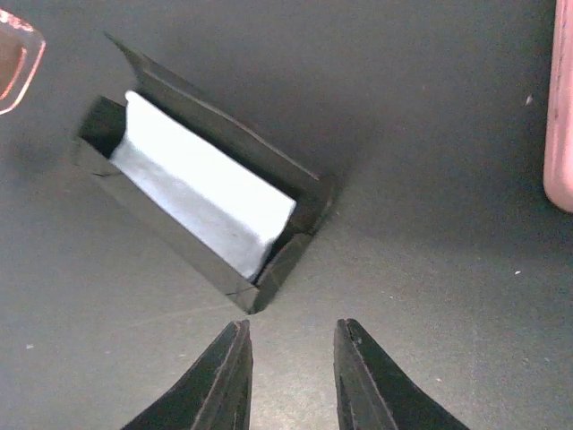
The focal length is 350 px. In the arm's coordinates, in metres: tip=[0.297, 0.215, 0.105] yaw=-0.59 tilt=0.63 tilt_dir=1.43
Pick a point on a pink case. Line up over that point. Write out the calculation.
Pink case: at (558, 170)
Where the gripper would land: (348, 296)
Gap right in the image ≈ 0.092 m
Gap up in the image ≈ 0.057 m
Image right, in the arm's axes = (cos(yaw), sin(yaw)) = (cos(-0.59), sin(-0.59)) = (0.831, -0.556)
Image up, in the arm's axes = (-sin(yaw), cos(yaw)) = (0.556, 0.831)
Move = gap right * image right + gap up * image up = 0.092 * (0.831, -0.556) + 0.057 * (0.556, 0.831) = (0.108, -0.004) m
New position = tip + move = (0.297, 0.215) + (0.108, -0.004) = (0.405, 0.211) m
Distance to move = sqrt(0.108^2 + (-0.004)^2) = 0.108 m
Lined up before the move (within 0.02 m)? 0.108 >= 0.02, so no
